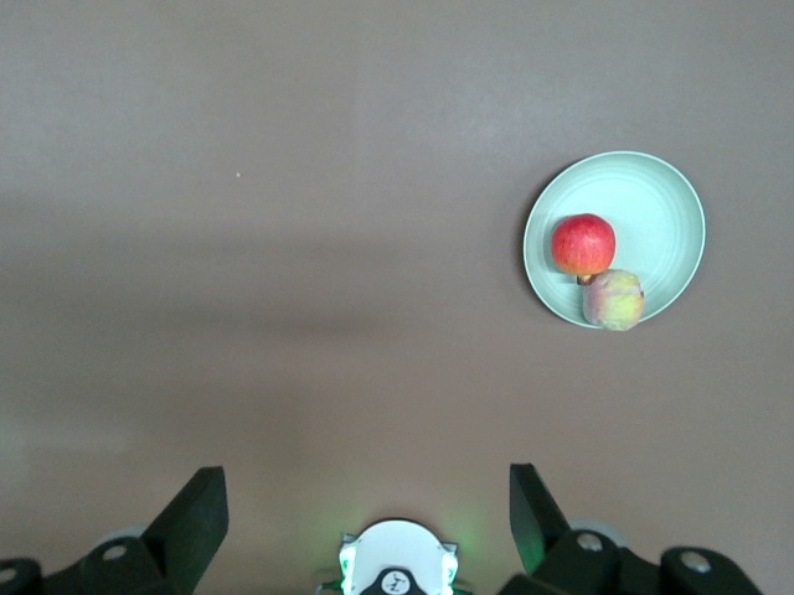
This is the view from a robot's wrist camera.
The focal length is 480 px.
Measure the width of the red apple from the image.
7.6 centimetres
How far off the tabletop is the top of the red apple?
6.1 centimetres
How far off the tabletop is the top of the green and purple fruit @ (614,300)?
7.3 centimetres
